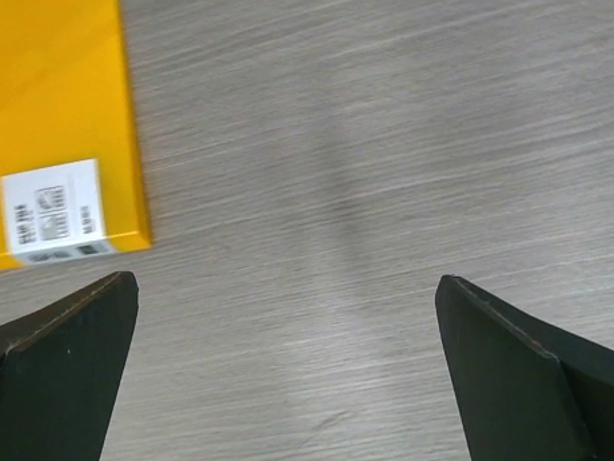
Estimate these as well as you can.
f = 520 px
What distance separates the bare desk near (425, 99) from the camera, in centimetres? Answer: 31.8 centimetres
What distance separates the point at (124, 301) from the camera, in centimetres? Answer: 14.0 centimetres
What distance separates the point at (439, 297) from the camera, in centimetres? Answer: 15.2 centimetres
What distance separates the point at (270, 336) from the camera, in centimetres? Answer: 33.6 centimetres
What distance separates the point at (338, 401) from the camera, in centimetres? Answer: 33.1 centimetres
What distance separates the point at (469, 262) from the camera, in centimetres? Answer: 31.7 centimetres
